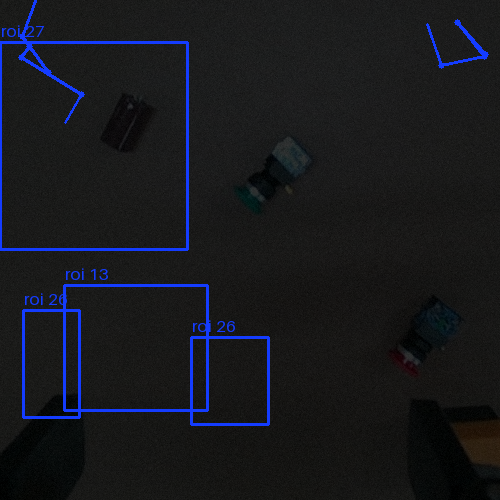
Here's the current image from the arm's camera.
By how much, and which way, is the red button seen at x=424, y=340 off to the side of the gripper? I'd say 15.1 centimetres to the right.
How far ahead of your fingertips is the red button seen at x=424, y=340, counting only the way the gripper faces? Something like 37.5 centimetres.
